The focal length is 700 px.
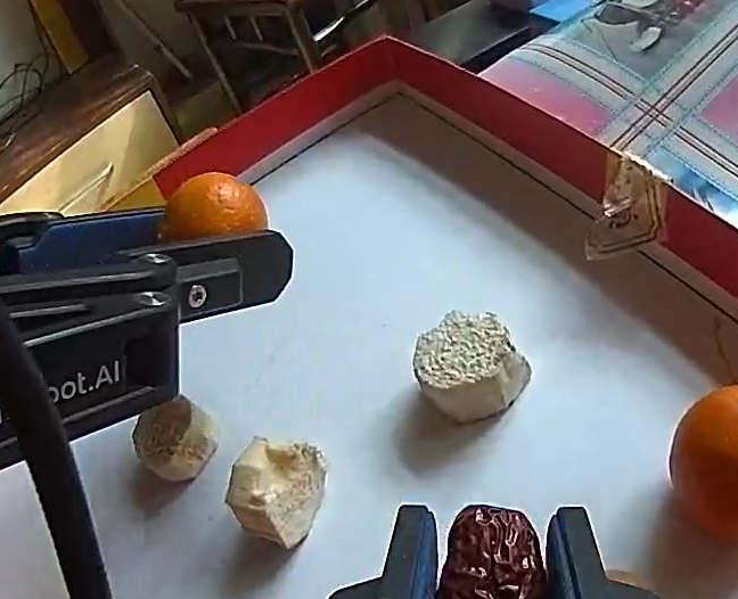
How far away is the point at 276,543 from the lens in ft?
0.584

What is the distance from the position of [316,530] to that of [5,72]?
2017 millimetres

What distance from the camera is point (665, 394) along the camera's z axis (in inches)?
6.83

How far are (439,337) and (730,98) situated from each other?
0.522ft

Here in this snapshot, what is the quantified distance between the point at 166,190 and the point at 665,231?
0.185 m

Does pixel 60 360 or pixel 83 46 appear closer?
pixel 60 360

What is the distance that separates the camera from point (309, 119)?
0.937 ft

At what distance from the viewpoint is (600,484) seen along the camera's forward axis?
163 millimetres

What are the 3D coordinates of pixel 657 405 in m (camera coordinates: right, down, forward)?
(0.075, 0.028, 0.172)

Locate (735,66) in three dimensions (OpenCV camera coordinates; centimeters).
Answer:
(14.2, -9.6, 24.2)

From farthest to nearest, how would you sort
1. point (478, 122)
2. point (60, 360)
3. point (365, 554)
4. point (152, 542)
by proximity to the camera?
point (478, 122), point (152, 542), point (365, 554), point (60, 360)

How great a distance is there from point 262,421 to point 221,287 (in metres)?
0.061

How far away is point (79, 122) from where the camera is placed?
5.192 feet

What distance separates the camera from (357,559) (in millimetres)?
168

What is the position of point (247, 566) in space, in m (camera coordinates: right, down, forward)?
(-0.034, 0.070, 0.176)

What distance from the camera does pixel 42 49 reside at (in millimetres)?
1773

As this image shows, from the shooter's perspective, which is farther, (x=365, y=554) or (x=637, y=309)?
(x=637, y=309)

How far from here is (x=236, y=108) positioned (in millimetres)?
1673

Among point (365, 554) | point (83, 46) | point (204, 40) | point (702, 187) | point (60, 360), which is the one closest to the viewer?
point (60, 360)

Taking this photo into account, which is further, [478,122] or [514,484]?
[478,122]

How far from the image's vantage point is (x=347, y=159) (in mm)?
278

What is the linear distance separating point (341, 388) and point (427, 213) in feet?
0.242

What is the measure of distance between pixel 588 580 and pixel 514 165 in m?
0.185
